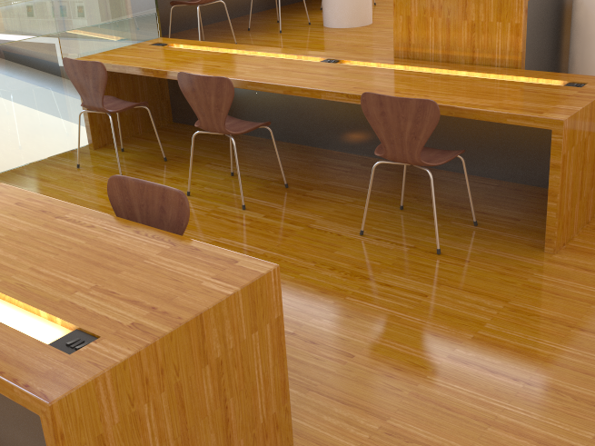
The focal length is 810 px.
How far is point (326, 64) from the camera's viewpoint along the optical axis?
451 cm

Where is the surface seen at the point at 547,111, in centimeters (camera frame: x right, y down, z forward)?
(105, -47, 339)

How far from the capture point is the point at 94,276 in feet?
7.24

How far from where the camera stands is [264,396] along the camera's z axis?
2.27m

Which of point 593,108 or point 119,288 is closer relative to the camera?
point 119,288

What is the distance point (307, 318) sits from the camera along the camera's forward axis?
313cm

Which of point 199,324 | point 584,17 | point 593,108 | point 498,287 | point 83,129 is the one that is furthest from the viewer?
point 83,129

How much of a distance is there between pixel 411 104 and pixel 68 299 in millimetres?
1818

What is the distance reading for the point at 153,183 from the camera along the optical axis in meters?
2.61

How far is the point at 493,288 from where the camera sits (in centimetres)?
326

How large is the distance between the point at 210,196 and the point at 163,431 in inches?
99.7

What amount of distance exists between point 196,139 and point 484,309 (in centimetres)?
284

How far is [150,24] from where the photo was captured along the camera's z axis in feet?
18.3

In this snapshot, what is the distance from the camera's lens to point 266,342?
7.31 feet

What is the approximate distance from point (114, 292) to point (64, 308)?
0.14 m

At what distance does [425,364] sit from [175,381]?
111 centimetres

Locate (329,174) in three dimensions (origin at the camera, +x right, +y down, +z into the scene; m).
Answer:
(0.18, -0.28, 4.61)

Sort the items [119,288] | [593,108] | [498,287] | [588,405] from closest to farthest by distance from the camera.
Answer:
[119,288] < [588,405] < [498,287] < [593,108]

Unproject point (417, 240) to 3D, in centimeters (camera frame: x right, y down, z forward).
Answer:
(55, 8, 372)

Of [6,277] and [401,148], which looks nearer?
[6,277]

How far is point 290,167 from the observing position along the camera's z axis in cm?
477

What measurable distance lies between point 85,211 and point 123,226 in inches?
8.6
